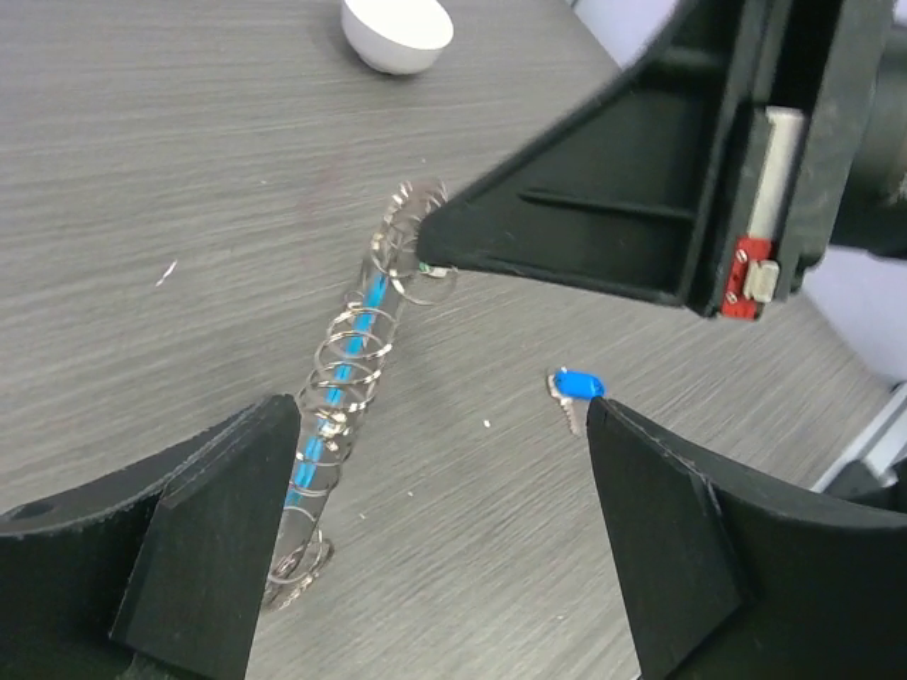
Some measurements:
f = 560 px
the silver key from gripper fingertips:
30.0cm
